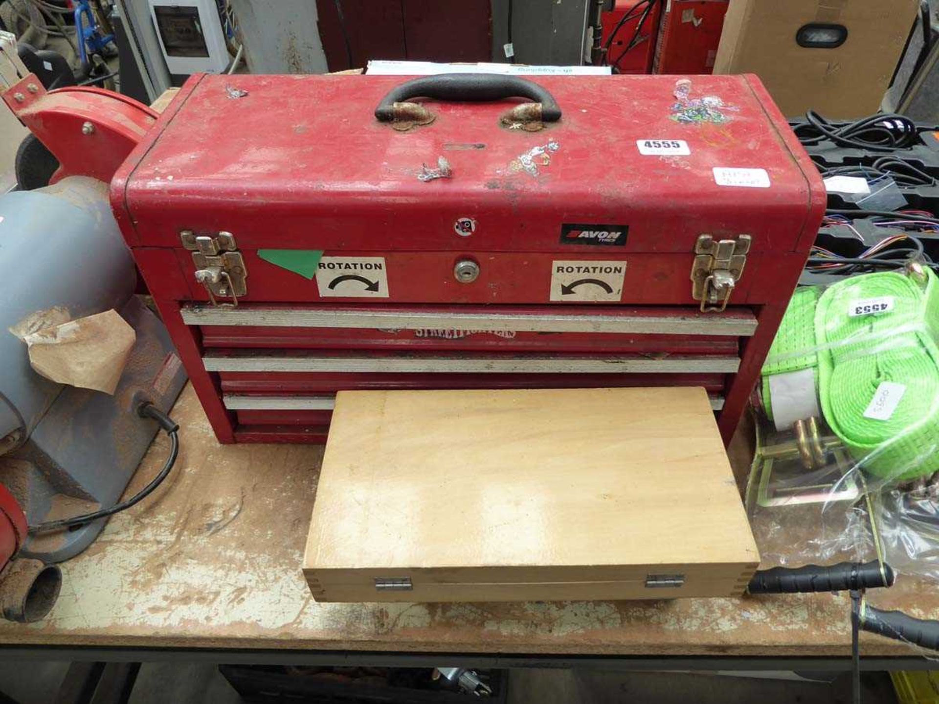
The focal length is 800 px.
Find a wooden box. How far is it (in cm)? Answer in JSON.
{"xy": [525, 496], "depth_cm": 60.1}
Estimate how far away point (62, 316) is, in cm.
66.6
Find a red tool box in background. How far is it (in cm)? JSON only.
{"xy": [466, 237], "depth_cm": 59.2}
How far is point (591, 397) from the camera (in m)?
0.669
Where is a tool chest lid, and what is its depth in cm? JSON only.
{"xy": [472, 165], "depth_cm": 60.1}
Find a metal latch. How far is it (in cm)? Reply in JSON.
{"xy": [717, 270], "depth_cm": 60.0}
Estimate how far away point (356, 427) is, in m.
0.652
